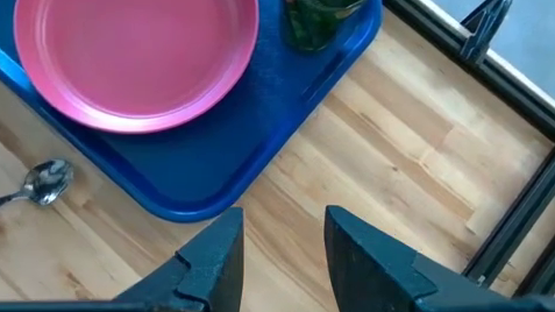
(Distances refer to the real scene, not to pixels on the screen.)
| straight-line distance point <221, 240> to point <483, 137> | 17.1 in |
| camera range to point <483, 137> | 17.2 in |
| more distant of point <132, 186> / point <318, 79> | point <318, 79> |
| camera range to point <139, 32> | 16.1 in |
